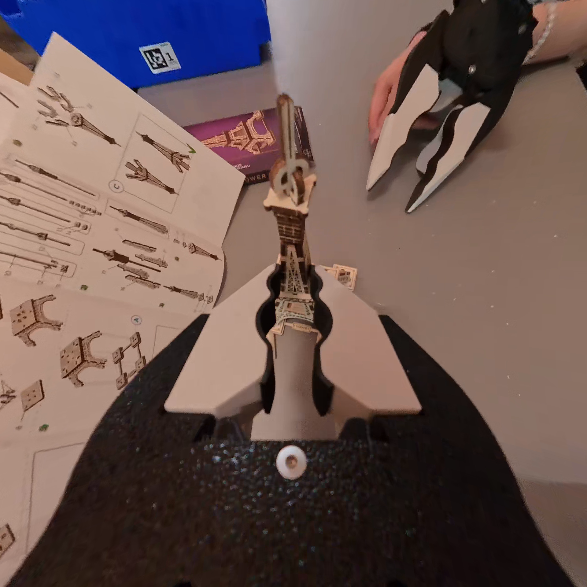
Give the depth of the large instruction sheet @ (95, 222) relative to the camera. Approximately 18.1 centimetres.
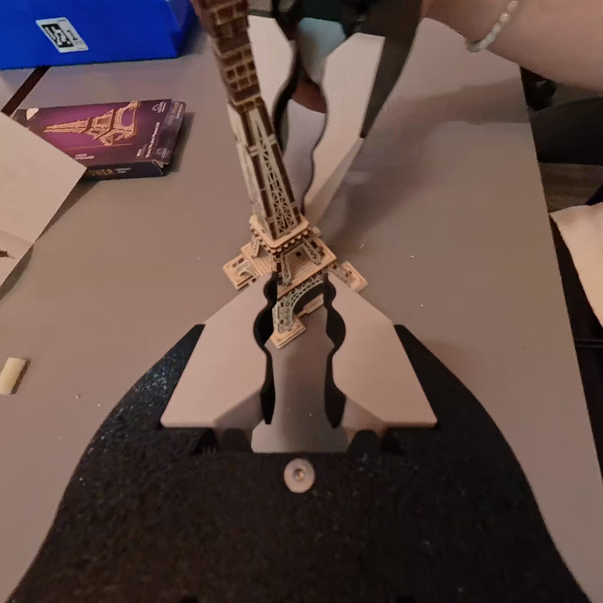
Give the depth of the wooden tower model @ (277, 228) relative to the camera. Approximately 12.9 centimetres.
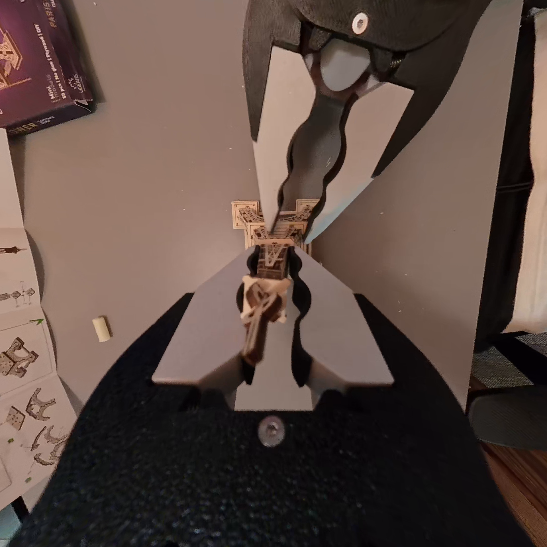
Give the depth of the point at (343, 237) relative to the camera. Approximately 21.8 centimetres.
